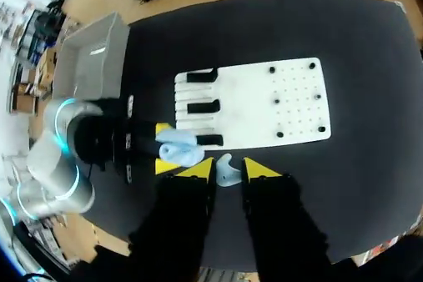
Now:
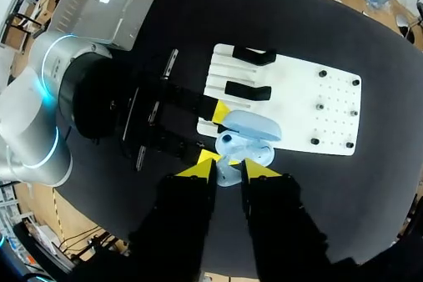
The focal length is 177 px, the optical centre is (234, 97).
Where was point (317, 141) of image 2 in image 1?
[282, 134]
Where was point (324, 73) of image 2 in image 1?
[273, 68]
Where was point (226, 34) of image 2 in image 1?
[184, 63]
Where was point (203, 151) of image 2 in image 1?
[156, 161]
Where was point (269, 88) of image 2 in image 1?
[217, 100]
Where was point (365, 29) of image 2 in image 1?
[314, 7]
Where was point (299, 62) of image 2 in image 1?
[246, 66]
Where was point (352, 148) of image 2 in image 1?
[325, 131]
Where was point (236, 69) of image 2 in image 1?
[195, 91]
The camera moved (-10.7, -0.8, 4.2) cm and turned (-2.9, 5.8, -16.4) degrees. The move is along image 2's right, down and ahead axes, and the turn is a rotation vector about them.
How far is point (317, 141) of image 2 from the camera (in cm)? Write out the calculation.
Same point in image 1: (282, 134)
Lens distortion: too large to triangulate
Estimated depth ~ 26.7 cm
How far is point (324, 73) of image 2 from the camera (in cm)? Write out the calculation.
Same point in image 1: (273, 68)
Lens distortion: too large to triangulate
Estimated depth ~ 28.4 cm
